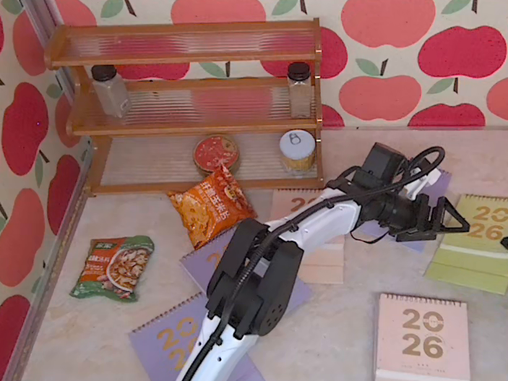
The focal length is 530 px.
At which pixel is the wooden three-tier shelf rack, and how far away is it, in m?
(158, 106), 1.169 m
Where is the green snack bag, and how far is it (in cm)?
(116, 267), 98.0 cm
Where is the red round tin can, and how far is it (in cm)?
(212, 150), 113.5 cm
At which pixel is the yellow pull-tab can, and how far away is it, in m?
(296, 146), 1.117 m
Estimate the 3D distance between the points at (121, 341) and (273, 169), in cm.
45.8
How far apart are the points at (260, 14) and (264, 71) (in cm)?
14.0
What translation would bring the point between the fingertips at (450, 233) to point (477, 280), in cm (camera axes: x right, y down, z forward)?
4.7, 8.4, -0.7
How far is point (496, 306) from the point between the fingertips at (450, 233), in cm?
15.1
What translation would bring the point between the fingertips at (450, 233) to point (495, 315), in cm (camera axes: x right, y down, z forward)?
7.1, 14.1, -3.6
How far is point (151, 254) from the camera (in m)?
1.020
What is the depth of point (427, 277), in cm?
99.0
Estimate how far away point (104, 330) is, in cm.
92.7
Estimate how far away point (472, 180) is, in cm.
114.0
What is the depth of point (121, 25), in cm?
106.4
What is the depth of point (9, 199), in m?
0.929
